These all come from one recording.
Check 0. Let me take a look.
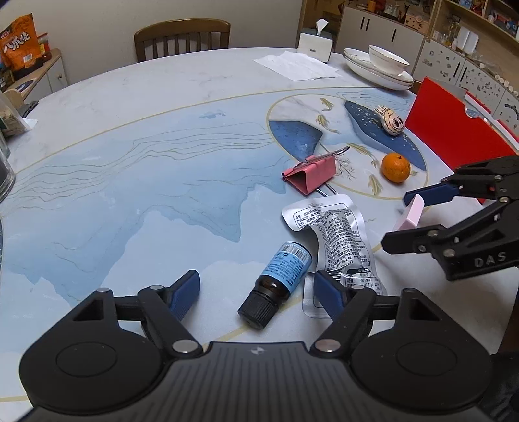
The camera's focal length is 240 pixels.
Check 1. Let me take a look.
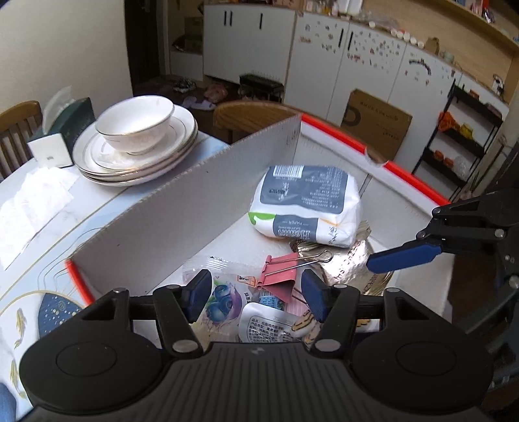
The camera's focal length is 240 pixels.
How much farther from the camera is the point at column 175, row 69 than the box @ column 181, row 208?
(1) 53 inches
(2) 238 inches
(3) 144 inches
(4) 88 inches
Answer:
(4) 88 inches
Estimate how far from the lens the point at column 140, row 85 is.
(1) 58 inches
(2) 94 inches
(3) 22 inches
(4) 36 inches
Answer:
(2) 94 inches
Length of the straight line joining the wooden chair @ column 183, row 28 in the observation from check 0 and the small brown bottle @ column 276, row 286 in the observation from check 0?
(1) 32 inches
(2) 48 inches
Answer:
(2) 48 inches
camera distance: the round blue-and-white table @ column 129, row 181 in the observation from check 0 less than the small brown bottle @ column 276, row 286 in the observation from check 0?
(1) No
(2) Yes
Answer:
(1) No
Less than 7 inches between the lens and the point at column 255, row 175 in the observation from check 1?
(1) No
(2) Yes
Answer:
(1) No
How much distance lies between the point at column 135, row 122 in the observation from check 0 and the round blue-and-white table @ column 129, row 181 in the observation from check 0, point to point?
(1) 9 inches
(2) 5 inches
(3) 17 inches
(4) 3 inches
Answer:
(2) 5 inches
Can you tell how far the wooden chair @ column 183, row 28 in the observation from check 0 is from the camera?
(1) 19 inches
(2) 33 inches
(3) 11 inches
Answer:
(2) 33 inches
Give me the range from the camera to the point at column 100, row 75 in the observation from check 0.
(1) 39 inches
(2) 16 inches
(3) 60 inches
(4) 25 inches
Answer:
(2) 16 inches
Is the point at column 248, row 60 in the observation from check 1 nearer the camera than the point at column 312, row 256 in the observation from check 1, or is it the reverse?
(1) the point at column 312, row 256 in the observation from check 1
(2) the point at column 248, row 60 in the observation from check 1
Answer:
(1) the point at column 312, row 256 in the observation from check 1
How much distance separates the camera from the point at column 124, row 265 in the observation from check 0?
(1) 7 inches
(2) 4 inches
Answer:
(1) 7 inches
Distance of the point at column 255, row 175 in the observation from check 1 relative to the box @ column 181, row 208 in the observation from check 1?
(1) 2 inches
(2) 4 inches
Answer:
(2) 4 inches
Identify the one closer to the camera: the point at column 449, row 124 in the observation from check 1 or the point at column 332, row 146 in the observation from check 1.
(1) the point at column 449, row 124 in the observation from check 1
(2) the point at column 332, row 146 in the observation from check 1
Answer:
(2) the point at column 332, row 146 in the observation from check 1
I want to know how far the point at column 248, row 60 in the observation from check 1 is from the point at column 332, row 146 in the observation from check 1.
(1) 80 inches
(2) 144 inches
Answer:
(1) 80 inches
